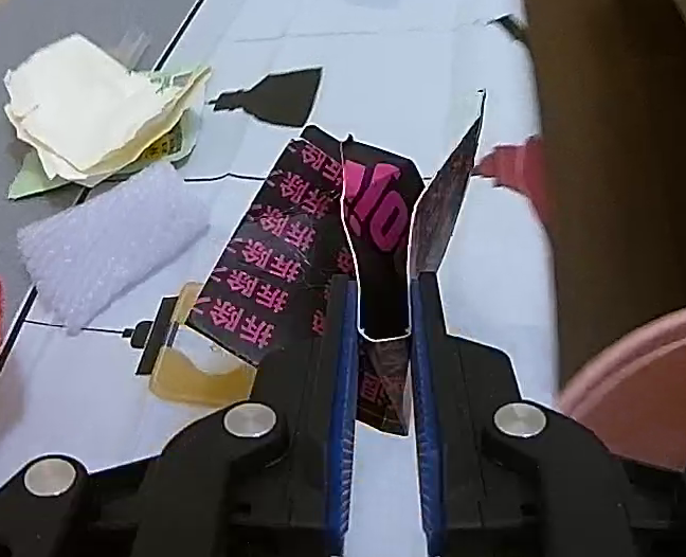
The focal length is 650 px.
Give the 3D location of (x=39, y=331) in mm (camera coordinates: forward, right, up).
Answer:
(290, -145, -31)

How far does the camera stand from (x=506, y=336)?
0.811ft

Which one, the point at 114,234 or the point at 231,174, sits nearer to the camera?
the point at 114,234

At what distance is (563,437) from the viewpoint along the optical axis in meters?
0.078

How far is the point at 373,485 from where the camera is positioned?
221mm

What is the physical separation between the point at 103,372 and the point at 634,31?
0.976 meters

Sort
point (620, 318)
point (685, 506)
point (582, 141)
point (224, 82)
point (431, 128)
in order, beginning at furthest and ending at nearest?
point (582, 141) > point (620, 318) > point (224, 82) > point (431, 128) > point (685, 506)

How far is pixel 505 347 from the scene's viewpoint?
24.4 cm

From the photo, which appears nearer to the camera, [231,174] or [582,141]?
[231,174]

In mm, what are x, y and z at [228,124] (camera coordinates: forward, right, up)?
(362, -66, 87)

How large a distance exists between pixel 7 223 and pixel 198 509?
1.081 ft

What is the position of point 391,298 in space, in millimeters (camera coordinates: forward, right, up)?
(135, 10, -4)

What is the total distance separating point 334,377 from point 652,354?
0.754 ft

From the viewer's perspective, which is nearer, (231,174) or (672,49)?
(231,174)

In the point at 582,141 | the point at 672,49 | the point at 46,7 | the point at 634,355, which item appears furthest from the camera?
the point at 672,49

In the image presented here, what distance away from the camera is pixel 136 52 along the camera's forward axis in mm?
435

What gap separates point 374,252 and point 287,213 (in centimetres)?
2.4

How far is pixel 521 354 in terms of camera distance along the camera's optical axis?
0.790 ft

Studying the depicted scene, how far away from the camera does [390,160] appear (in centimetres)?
15.1

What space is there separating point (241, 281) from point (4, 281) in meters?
0.228

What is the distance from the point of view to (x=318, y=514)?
0.073 metres

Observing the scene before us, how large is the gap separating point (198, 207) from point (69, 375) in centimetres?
10.2

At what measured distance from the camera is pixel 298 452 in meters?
0.082
